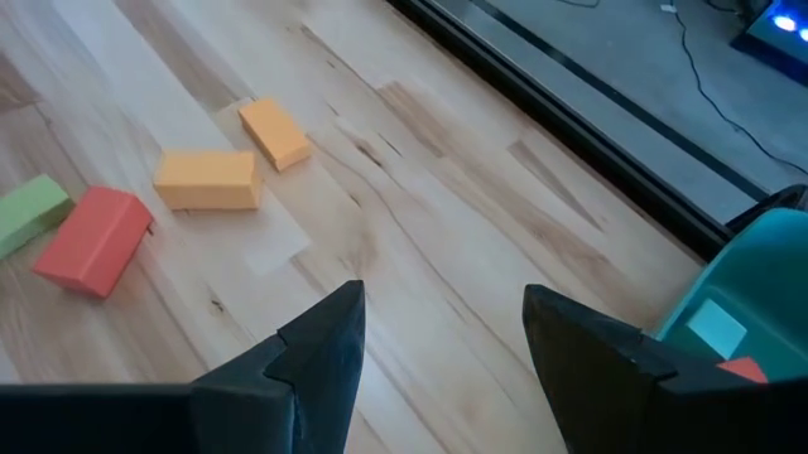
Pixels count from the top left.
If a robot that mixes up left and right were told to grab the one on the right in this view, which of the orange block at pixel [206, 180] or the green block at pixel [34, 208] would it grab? the green block
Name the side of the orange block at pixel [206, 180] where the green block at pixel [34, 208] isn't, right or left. right
